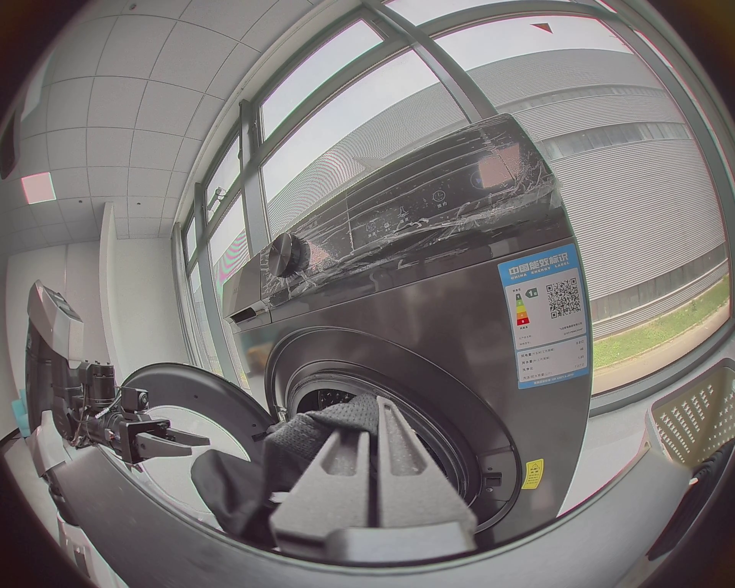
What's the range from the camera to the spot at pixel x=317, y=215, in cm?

Somewhere near 22.9 cm.

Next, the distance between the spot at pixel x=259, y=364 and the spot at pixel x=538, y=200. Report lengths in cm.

Roughly 46.6 cm.

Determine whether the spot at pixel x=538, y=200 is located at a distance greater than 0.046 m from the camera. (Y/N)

Y

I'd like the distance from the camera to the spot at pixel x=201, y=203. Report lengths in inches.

It's 81.9 in away.

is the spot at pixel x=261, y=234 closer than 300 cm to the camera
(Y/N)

Y

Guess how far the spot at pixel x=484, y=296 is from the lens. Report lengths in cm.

It's about 14.5 cm away.

